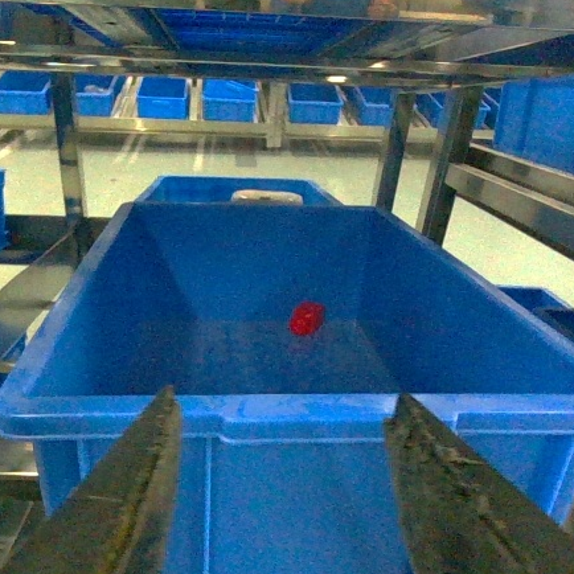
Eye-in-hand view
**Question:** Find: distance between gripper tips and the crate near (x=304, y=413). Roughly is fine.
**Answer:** approximately 17 cm

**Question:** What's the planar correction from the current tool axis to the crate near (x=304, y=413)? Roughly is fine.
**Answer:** right: 2 cm, down: 12 cm

